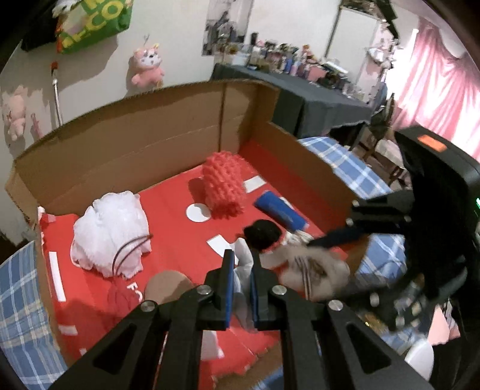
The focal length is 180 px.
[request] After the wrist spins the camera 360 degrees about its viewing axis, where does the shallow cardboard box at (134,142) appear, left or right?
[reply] left
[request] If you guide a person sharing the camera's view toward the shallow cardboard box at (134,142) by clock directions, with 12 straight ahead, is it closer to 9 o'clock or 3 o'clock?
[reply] 9 o'clock
